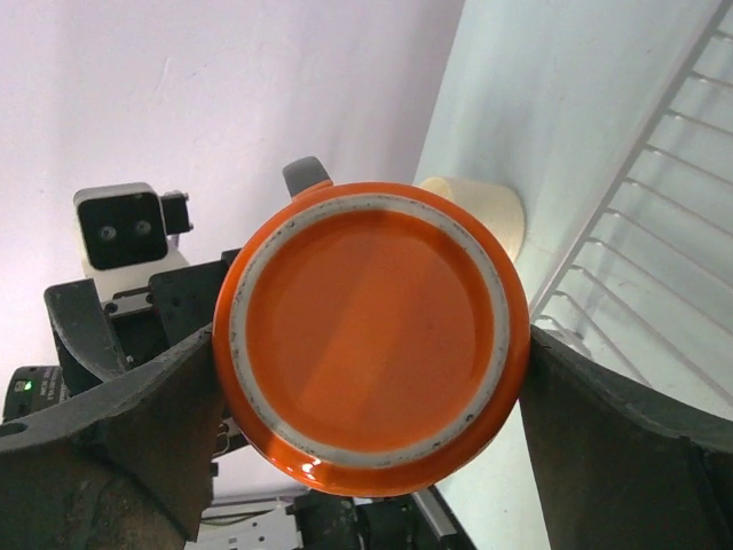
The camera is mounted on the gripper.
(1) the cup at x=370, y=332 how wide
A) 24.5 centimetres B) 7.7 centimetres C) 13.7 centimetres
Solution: B
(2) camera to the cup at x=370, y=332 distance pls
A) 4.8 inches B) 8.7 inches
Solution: A
